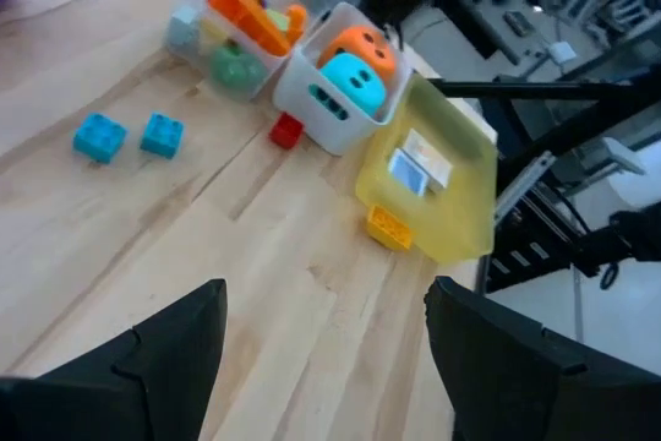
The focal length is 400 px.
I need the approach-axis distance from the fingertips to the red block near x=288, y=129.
Estimated 37.8 cm.
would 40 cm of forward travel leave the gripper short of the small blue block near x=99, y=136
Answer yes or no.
No.
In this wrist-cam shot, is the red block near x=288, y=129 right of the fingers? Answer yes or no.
No.
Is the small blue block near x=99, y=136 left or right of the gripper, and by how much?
From here, 17.3 cm left.
